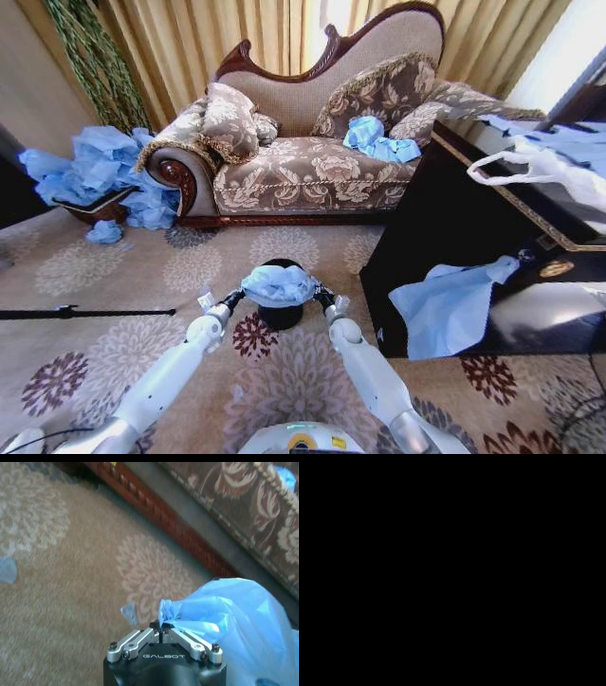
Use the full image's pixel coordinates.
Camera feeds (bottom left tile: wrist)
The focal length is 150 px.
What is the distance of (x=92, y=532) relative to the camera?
1.780 ft

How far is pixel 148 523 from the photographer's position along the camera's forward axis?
833 millimetres

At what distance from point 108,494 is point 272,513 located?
70.1 centimetres

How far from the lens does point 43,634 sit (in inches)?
11.98

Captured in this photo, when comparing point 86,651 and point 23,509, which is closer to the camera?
point 86,651

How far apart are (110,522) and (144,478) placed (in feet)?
0.632

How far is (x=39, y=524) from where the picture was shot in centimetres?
42.7

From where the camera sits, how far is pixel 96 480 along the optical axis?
0.747 m

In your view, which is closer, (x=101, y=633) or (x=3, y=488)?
(x=101, y=633)

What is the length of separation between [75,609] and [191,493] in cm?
48.4

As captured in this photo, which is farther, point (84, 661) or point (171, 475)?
point (171, 475)

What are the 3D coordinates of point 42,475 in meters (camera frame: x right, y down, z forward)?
(-0.390, -0.269, 0.540)

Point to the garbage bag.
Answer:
[233, 616]

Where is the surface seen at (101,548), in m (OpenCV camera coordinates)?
(-0.175, -0.071, 0.529)

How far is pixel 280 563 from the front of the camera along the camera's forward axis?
0.655m

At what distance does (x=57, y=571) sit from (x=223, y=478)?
1.849 ft

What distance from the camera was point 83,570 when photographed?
439 millimetres

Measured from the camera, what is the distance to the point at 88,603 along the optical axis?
1.301 feet
